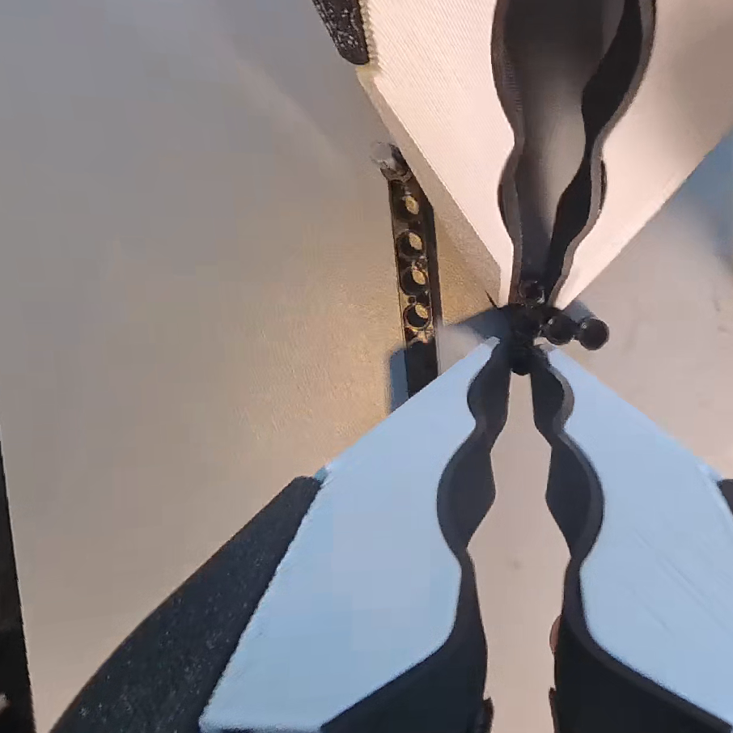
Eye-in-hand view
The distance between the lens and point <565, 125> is 5.8in.
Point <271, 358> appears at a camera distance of 6.7in.
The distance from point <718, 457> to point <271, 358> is 4.6in.
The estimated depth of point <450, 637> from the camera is 2.7in.
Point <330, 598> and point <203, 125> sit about 4.8in from each other.
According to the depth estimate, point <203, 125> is 6.5in from the camera.
